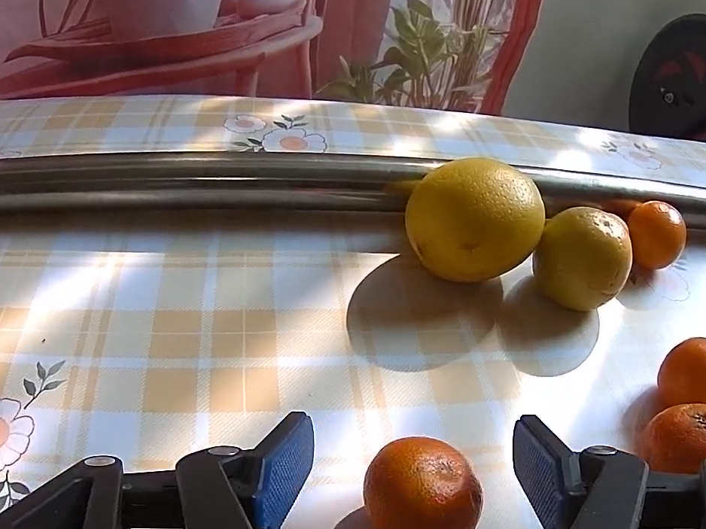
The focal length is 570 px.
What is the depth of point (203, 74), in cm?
52.6
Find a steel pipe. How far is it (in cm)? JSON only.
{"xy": [92, 181], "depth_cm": 22.2}
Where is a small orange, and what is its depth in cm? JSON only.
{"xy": [422, 494], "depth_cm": 13.6}
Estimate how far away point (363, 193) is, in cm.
25.8
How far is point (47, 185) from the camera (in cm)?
21.6
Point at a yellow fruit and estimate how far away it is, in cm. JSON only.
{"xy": [477, 215], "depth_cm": 21.8}
